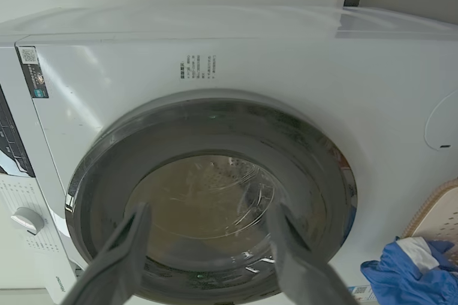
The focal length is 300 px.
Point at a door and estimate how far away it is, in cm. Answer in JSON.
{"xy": [212, 198], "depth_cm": 57.4}
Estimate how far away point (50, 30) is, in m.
0.44
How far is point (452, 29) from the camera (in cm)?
47.4
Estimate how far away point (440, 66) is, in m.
0.40
